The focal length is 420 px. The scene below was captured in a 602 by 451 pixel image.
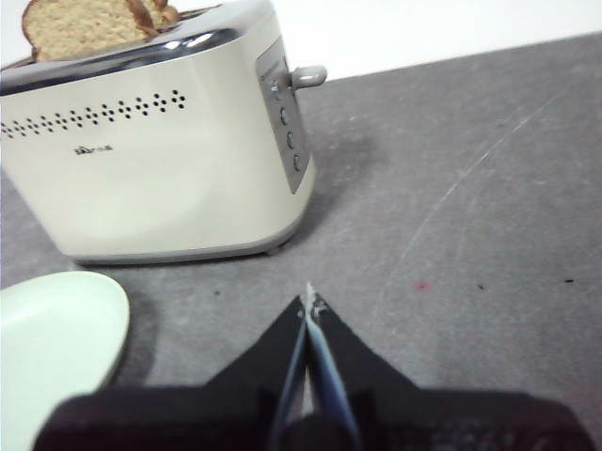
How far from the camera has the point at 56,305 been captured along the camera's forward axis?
14.02 inches

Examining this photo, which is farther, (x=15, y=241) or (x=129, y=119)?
(x=15, y=241)

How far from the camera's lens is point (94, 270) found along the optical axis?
0.411 metres

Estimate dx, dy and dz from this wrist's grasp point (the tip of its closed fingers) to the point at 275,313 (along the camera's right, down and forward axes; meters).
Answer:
(-0.024, 0.039, 0.175)

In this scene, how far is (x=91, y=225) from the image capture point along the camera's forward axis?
36.4 cm

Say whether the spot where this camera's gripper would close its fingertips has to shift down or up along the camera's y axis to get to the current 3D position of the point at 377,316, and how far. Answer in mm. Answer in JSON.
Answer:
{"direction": "down", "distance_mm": 36}

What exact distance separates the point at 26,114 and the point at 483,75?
55.5 cm

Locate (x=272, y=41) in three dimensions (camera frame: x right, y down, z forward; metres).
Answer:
(-0.028, -0.140, 0.325)

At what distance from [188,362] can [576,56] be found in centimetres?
62.5

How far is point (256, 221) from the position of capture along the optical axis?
0.340 metres

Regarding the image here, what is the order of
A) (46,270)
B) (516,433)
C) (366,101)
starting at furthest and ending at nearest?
(366,101)
(46,270)
(516,433)

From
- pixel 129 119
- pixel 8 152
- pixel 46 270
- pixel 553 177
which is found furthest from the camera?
pixel 46 270

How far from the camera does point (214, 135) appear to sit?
0.979 ft

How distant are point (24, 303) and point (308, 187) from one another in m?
0.262

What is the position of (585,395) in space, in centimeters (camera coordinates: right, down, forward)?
(13.8, 8.6, 21.2)

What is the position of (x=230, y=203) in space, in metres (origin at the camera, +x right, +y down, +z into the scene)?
(-0.060, -0.016, 0.329)

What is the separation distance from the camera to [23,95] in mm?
296

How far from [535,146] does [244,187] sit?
289 mm

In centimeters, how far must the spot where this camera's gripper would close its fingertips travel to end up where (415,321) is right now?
16.0

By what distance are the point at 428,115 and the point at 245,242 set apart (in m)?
0.314

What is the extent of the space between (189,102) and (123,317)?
164mm

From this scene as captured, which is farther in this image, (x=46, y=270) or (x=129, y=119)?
(x=46, y=270)

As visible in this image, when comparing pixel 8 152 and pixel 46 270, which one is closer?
pixel 8 152

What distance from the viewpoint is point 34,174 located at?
1.109 ft

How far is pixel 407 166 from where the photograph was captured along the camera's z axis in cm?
44.0

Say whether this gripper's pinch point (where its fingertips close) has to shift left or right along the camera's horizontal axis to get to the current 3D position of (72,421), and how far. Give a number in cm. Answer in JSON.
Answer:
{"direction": "left", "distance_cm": 2.9}

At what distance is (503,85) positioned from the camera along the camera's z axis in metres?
0.558
